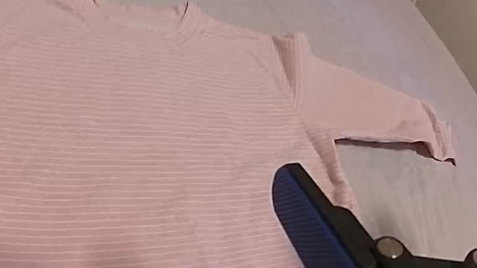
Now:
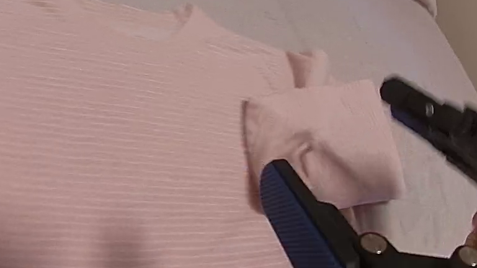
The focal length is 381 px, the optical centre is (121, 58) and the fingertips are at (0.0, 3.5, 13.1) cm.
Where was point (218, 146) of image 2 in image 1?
[216, 118]
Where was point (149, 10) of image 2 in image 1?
[154, 8]
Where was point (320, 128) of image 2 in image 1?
[306, 101]
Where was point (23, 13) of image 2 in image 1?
[52, 16]
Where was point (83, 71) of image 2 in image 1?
[105, 60]
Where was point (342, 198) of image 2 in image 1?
[332, 166]
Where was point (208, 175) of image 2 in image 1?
[208, 146]
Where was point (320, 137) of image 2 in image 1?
[305, 106]
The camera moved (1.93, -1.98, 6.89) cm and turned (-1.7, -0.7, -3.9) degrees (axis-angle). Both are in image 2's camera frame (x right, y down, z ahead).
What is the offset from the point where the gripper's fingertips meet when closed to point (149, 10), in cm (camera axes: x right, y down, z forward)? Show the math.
Same point in image 1: (154, 8)
Lens distortion: too large to triangulate
Estimated depth ≈ 35.1 cm
Right of the camera = (x - centre x) * depth / focal length = (149 - 121) * 35.1 / 381 = 2.6 cm
Down from the camera = (y - centre y) * depth / focal length = (10 - 58) * 35.1 / 381 = -4.4 cm
From the fingertips = (right, down, depth) - fingertips = (2.6, -4.4, 35.1) - (0.0, 3.5, 13.1) = (2.6, -7.9, 22.0) cm
Between the fingers? no
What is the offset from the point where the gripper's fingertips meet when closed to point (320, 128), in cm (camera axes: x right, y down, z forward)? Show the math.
Same point in image 1: (306, 101)
Lens distortion: too large to triangulate
Estimated depth ≈ 30.5 cm
Right of the camera ≈ 17.9 cm
Down from the camera ≈ 6.3 cm
From the fingertips = (right, down, depth) - fingertips = (17.9, 6.3, 30.5) - (0.0, 3.5, 13.1) = (17.9, 2.8, 17.4) cm
Between the fingers? no
